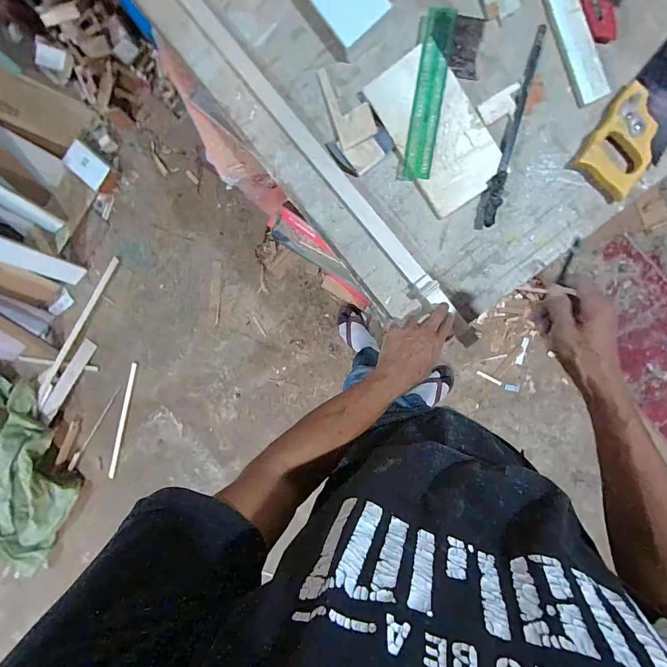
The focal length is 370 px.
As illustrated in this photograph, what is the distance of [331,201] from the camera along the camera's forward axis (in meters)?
0.66

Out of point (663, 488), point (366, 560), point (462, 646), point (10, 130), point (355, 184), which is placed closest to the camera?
point (462, 646)

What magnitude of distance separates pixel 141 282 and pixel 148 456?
0.74m

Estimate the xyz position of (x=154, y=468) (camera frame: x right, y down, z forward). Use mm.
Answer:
(-767, 582, 1564)

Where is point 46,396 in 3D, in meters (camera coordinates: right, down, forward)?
(-1.239, 0.275, 1.597)

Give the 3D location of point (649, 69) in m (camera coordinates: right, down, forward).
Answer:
(0.493, -0.409, 0.578)

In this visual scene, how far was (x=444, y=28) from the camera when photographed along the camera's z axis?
0.61 m

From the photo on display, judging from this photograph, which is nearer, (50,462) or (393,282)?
(393,282)

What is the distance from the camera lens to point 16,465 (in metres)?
1.54

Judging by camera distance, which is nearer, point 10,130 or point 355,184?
point 355,184

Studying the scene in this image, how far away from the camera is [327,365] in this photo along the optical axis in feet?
4.64

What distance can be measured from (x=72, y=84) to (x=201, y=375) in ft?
3.78

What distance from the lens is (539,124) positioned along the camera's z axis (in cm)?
60.3

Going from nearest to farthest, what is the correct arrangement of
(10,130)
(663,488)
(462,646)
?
(462,646) < (663,488) < (10,130)

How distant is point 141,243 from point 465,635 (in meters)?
1.68

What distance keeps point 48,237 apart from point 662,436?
2479mm

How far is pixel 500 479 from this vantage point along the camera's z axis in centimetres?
33.2

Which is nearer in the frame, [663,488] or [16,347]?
[663,488]

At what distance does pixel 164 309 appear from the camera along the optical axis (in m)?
1.53

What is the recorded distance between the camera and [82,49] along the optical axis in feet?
4.33

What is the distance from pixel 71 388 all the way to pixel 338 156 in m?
1.57

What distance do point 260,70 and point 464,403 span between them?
1.14 metres

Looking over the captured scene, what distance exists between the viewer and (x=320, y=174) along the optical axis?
65.9 centimetres
